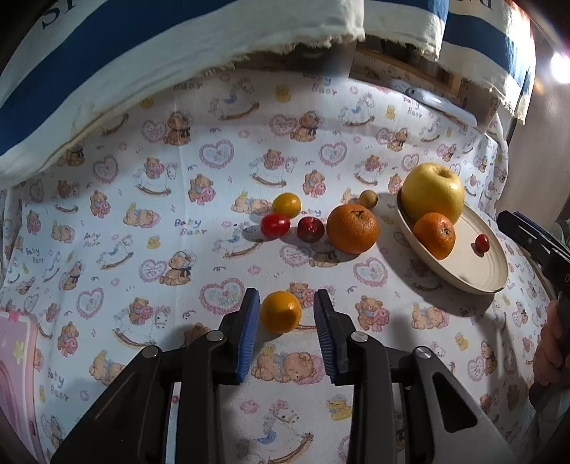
Input: How far does the camera sit from the point at (263,340)?
Output: Approximately 0.139 m.
Input: The small orange fruit seen at (280,311) vs the bench seen at (178,200), which is nearer the lens?
Output: Closer: the small orange fruit
Input: The point at (131,263) is how far from the camera?
Output: I'd estimate 0.170 m.
Input: For the point at (300,420) and the point at (466,217), which is farther from the camera?
Output: The point at (466,217) is more distant.
